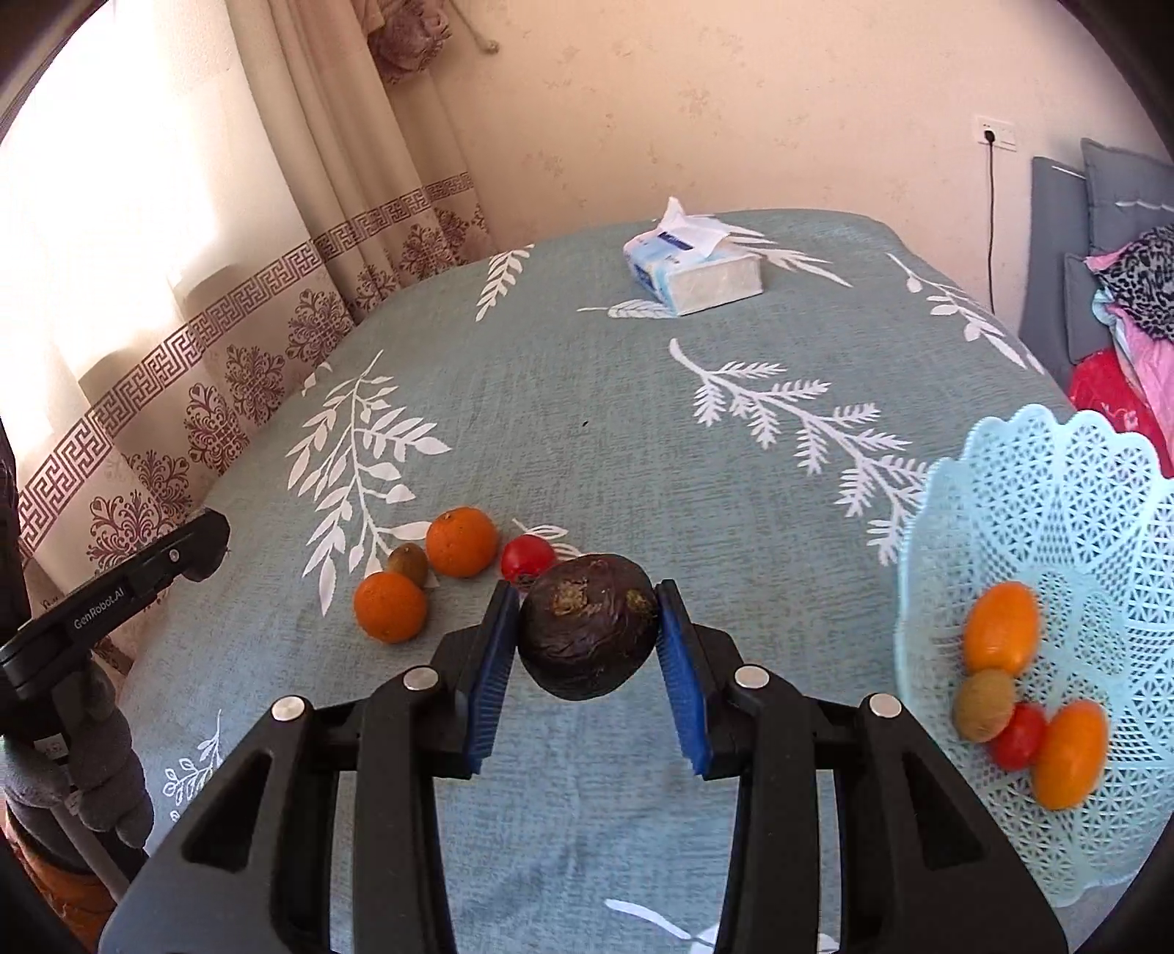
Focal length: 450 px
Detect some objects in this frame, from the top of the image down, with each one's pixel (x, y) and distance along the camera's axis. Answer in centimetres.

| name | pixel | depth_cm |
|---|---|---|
| tissue pack | [690, 264] | 34.5 |
| orange fruit | [461, 541] | 22.6 |
| red cherry tomato | [525, 557] | 21.4 |
| orange fruit | [389, 606] | 20.5 |

